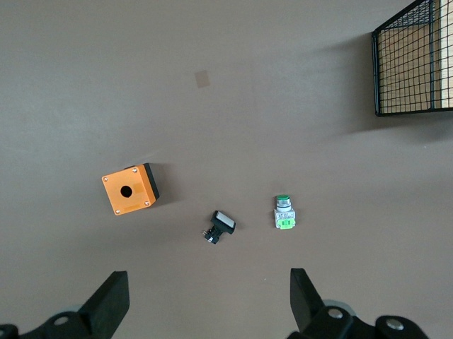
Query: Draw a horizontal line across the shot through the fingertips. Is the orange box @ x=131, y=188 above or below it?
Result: Above
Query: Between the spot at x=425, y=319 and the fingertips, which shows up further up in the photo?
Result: The fingertips
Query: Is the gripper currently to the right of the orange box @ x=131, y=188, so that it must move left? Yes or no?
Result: Yes
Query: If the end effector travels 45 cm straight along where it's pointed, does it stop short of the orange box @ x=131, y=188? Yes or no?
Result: No
